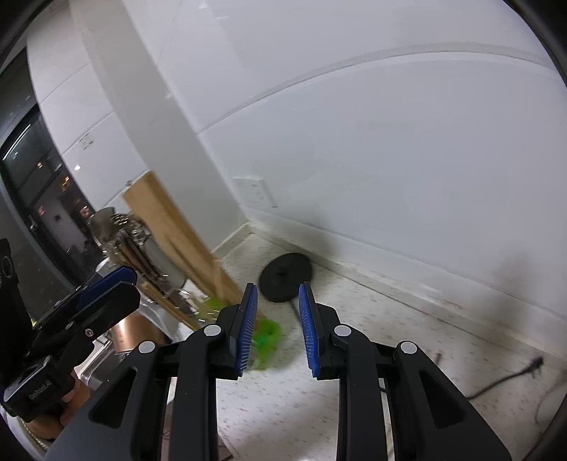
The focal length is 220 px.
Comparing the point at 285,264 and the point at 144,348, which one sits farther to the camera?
the point at 285,264

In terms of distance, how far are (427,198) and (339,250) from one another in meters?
0.272

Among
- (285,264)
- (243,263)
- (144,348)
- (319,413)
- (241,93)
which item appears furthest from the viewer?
(243,263)

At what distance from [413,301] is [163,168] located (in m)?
0.758

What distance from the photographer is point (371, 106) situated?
19.9 centimetres

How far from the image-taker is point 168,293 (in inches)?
12.00

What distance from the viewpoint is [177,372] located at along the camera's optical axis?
63mm

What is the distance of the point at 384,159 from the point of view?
0.239 meters

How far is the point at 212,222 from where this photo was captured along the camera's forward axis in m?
0.760

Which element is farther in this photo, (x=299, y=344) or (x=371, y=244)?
(x=299, y=344)

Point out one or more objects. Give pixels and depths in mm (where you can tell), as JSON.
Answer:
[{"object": "copper pot", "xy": [135, 330]}, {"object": "black round disc", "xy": [285, 277], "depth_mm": 567}, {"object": "leaning wooden cutting board", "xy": [177, 241]}]

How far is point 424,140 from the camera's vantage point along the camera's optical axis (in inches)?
7.01

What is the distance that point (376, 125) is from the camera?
212mm

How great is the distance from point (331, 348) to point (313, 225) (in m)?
0.433

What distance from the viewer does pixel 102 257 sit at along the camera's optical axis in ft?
2.615

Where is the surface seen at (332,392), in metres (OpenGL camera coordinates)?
(0.096, -0.279, -0.315)

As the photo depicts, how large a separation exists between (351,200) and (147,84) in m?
0.692

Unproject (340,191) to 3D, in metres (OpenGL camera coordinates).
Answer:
(0.101, 0.077, -0.349)
